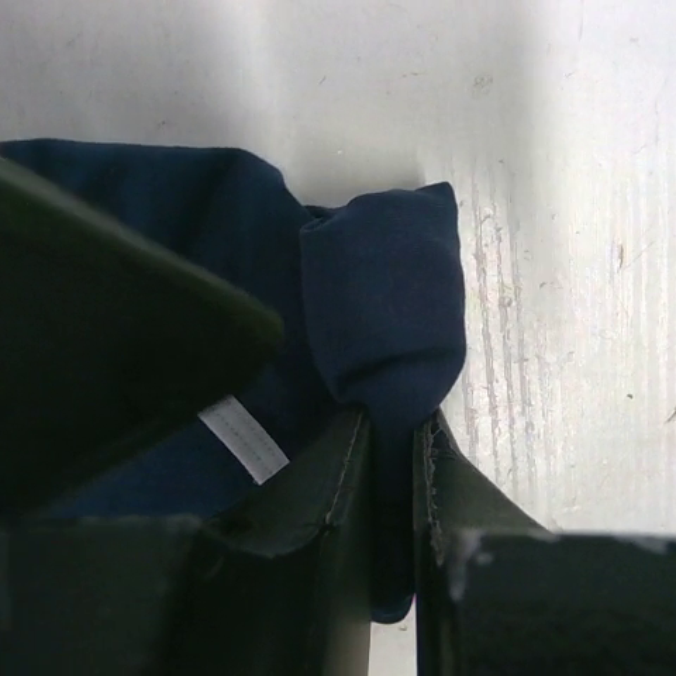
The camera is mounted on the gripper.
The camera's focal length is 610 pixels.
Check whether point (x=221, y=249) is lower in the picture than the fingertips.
No.
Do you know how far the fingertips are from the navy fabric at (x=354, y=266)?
I estimate 43 millimetres.
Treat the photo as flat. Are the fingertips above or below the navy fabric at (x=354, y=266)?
The fingertips appear below the navy fabric at (x=354, y=266) in the photo.
